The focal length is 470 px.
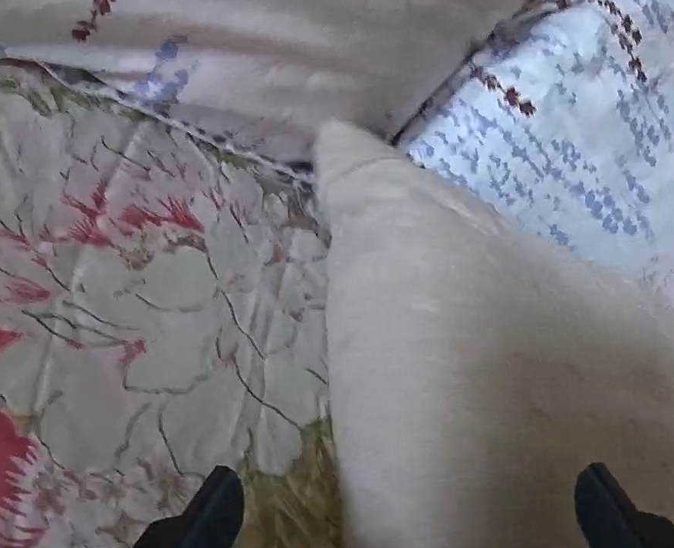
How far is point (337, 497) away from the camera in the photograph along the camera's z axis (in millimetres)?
144

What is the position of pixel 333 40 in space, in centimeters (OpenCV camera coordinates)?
(-0.5, -9.7, 17.7)

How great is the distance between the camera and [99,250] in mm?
140

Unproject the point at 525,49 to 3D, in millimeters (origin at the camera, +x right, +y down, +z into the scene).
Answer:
(96, -127, 221)

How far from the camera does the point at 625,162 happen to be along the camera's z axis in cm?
24.4

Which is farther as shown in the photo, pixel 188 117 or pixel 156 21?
pixel 188 117

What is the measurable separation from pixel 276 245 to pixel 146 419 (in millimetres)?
97

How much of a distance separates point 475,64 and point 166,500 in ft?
0.803

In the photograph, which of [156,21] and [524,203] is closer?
[156,21]

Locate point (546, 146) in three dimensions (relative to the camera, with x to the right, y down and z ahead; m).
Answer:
(0.111, -0.073, 0.233)

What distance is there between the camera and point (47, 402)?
0.104 m

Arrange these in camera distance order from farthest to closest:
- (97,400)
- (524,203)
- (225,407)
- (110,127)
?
(524,203) → (110,127) → (225,407) → (97,400)

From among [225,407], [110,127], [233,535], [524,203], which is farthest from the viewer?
[524,203]

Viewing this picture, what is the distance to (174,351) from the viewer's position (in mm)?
139

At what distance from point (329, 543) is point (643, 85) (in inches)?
11.53

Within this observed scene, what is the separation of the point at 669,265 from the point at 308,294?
0.920 ft

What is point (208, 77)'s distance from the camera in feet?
0.567

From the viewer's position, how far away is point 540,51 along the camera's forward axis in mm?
218

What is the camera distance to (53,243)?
0.426 ft

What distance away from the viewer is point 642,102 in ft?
0.756

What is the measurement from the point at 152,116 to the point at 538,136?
7.56 inches

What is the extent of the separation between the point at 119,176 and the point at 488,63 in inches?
7.49

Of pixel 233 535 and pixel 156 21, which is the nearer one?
pixel 233 535
